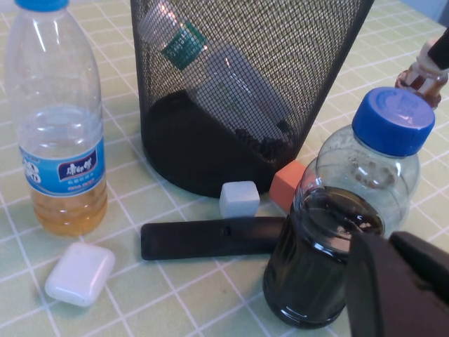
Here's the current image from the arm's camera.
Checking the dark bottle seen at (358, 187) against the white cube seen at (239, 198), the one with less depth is the dark bottle.
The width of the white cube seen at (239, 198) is 38 millimeters.
